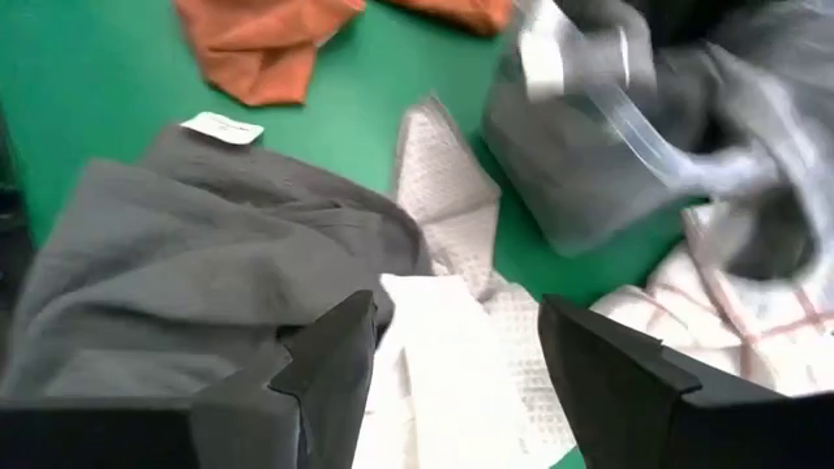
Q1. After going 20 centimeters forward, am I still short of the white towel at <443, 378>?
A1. No.

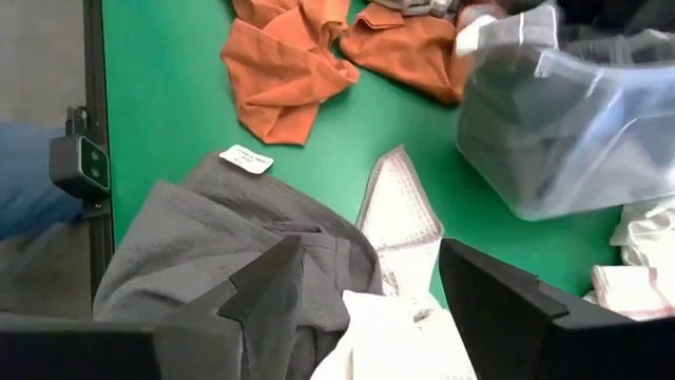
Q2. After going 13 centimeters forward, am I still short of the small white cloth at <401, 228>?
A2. Yes.

